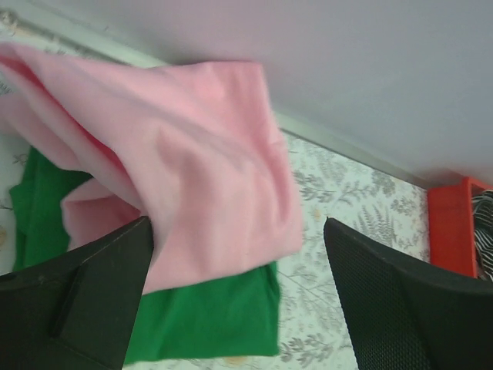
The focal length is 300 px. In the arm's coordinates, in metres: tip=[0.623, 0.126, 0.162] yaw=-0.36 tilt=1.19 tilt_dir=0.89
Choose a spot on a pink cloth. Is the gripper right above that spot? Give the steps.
Pink cloth: at (180, 146)
Where the gripper would land: (172, 230)
Offset right in the image ~ -0.008 m (measured parallel to the ground, though from here the point appears right of the landing spot)
Offset up in the image ~ 0.053 m
Image right, in the arm's axes = (cos(yaw), sin(yaw)) = (cos(-0.36), sin(-0.36)) = (0.936, -0.352)
Image up, in the arm's axes = (-sin(yaw), cos(yaw)) = (0.352, 0.936)
Move = offset right * image right + offset up * image up = -0.008 * (0.936, -0.352) + 0.053 * (0.352, 0.936) = (0.011, 0.052) m
Goal = tip + move = (0.623, 0.126) + (0.011, 0.052) = (0.634, 0.178) m
Length of the move = sqrt(0.011**2 + 0.052**2) = 0.053 m
Lined up (within 0.02 m)? 0.053 >= 0.02, so no
